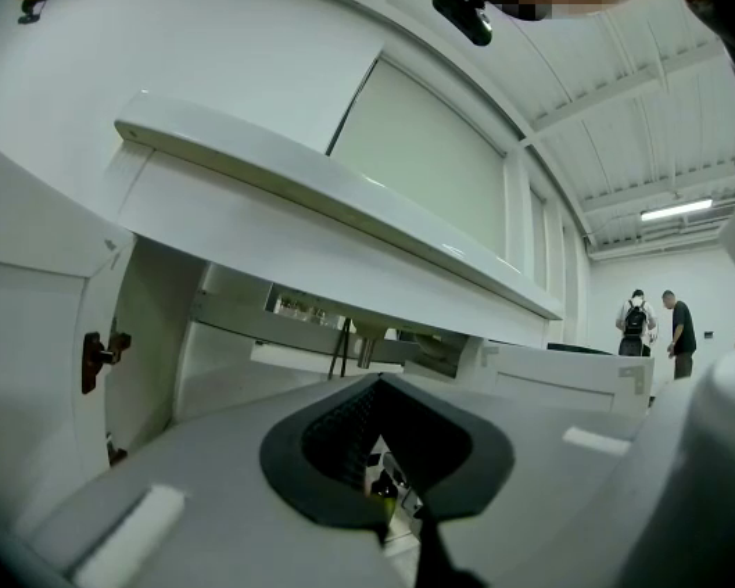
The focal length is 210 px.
<question>Report the point-to-point distance between the point at (465,412) and the point at (407,165). (Unit: centimeters) Format: JSON</question>
<answer>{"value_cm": 129.6}</answer>
<question>If I'm looking through this camera, how far away is the point at (466,178)? (Unit: centimeters) Format: JSON</question>
<answer>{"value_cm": 132.8}</answer>
<question>Judging from the image, how far is the point at (466,178) from the point at (372,149)? (Unit: centimeters) Format: JSON</question>
<answer>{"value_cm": 79.9}</answer>
<question>Is it the point at (407,165) or the point at (548,183) that's farther from the camera? Format: JSON</question>
<answer>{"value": "point at (548,183)"}</answer>
